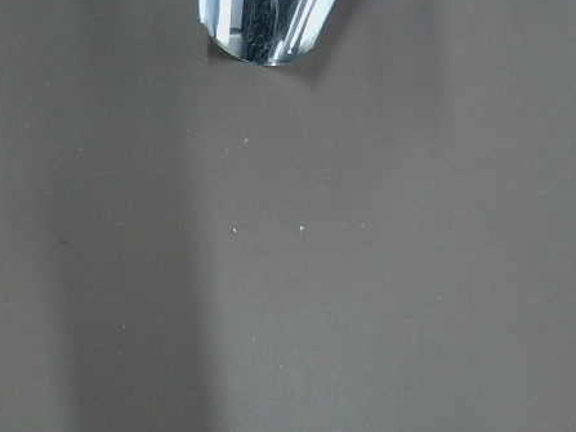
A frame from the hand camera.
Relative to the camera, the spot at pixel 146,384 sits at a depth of 37.3 cm.
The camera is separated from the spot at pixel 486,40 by 35.6 cm.
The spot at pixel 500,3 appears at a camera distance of 35.4 cm.
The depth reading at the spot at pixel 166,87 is 35.9 cm.
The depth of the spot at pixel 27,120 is 36.0 cm.
